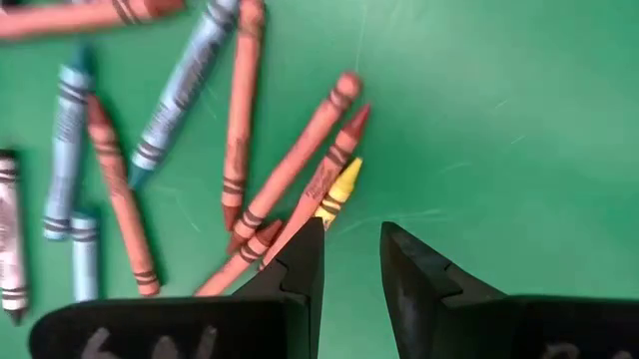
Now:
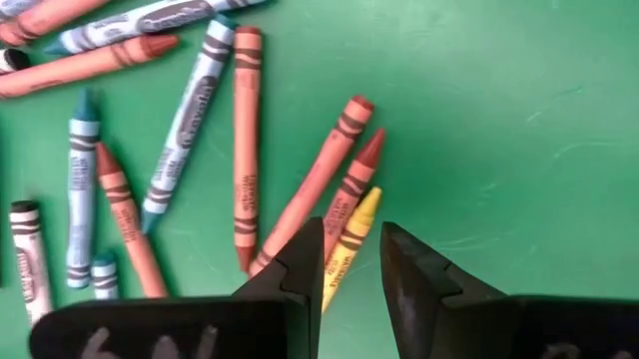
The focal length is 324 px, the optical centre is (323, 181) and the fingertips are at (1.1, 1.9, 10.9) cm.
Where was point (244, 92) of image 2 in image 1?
[244, 59]
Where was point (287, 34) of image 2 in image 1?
[287, 9]
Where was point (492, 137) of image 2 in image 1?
[462, 120]
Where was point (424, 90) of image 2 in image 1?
[407, 73]
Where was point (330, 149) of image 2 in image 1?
[320, 119]
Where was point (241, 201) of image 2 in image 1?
[231, 162]
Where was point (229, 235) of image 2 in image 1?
[217, 195]
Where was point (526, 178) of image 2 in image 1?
[488, 159]
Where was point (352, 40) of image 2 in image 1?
[346, 23]
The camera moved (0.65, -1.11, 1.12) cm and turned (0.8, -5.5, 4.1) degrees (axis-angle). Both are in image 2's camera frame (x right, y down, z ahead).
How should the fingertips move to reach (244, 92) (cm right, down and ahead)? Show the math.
Match in image 1: (244, 59)
Lens distortion: small
With the camera's turn undone = (244, 59) rotated by (-0.8, 5.5, -4.1) degrees = (268, 71)
Disparity in x = 268 − 244 = 24 px
Pixels from centre = 268 − 323 = -55 px
Depth = (focal length × move right − pixels from centre × move ahead) ÷ disparity = (324 × 0.65 − (-55) × 1.12) ÷ 24 = (210.6 − (-61.6)) ÷ 24 = 272.2 ÷ 24 = 11.3 cm
Right of the camera = (x − centre x) × depth ÷ focal length = (244 − 323) × 11.3 ÷ 324 = -2.8 cm
Down from the camera = (y − centre y) × depth ÷ focal length = (92 − 181) × 11.3 ÷ 324 = -3.1 cm
From the fingertips = (right, down, depth) − fingertips = (-2.8, -3.1, 11.3) − (1.1, 1.9, 10.9) = (-3.9, -5.0, 0.4) cm
Between the fingers? no
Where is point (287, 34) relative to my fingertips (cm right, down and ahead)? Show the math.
Match in image 1: (287, 9)
Lens distortion: small
With the camera's turn undone = (287, 9) rotated by (-0.8, 5.5, -4.1) degrees = (307, 18)
Disparity in x = 307 − 287 = 20 px
Pixels from centre = 307 − 323 = -16 px
Depth = (focal length × move right − pixels from centre × move ahead) ÷ disparity = (324 × 0.65 − (-16) × 1.12) ÷ 20 = (210.6 − (-17.92)) ÷ 20 = 228.52 ÷ 20 = 11.4 cm
Right of the camera = (x − centre x) × depth ÷ focal length = (287 − 323) × 11.4 ÷ 324 = -1.3 cm
Down from the camera = (y − centre y) × depth ÷ focal length = (34 − 181) × 11.4 ÷ 324 = -5.2 cm
From the fingertips = (right, down, depth) − fingertips = (-1.3, -5.2, 11.4) − (1.1, 1.9, 10.9) = (-2.4, -7.1, 0.5) cm
Between the fingers? no
